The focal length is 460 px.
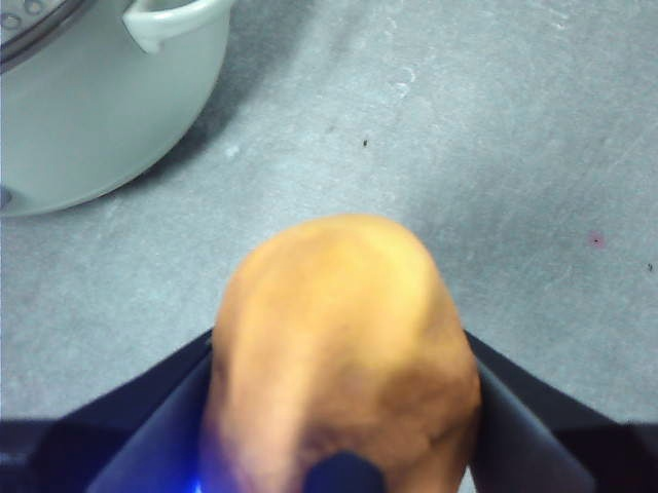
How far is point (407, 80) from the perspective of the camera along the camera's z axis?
31.5cm

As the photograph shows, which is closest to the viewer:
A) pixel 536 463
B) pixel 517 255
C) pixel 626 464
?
pixel 626 464

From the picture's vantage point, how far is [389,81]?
1.033 feet

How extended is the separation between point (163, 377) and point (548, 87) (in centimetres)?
31.3

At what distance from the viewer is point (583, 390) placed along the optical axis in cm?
27.8

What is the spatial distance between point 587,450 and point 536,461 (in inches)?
0.66

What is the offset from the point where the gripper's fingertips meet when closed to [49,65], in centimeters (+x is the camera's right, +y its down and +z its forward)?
(-10.8, -9.3, 4.0)

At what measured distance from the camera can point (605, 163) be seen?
306 millimetres

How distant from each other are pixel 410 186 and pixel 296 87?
102mm

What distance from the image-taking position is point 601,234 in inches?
11.69

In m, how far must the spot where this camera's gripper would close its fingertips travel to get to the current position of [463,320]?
0.171

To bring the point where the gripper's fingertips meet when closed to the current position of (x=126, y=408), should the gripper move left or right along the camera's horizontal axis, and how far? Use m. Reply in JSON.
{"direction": "left", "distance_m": 0.038}

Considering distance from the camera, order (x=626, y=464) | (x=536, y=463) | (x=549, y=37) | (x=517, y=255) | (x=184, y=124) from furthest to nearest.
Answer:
(x=549, y=37) → (x=517, y=255) → (x=184, y=124) → (x=536, y=463) → (x=626, y=464)

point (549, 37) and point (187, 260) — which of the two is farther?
point (549, 37)

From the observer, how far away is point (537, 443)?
0.287 feet

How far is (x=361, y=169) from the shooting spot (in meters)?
0.302

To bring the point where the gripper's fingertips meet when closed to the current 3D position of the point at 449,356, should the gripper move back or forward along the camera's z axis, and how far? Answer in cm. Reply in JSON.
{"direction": "back", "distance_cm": 3.9}

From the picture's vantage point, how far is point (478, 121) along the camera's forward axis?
31.0 cm

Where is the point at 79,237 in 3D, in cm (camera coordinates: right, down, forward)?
(-16.0, -0.5, 28.9)

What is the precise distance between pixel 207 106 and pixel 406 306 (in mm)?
261

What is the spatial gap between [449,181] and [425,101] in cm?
5.8

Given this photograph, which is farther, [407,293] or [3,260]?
[3,260]

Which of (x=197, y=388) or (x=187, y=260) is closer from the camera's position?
(x=197, y=388)

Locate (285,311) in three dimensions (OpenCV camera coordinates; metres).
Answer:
(-0.010, 0.013, 0.087)

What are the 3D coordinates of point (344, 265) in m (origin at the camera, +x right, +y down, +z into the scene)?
(0.002, 0.004, 0.093)

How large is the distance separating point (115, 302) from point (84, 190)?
0.071 m

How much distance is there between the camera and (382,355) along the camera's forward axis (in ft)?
0.276
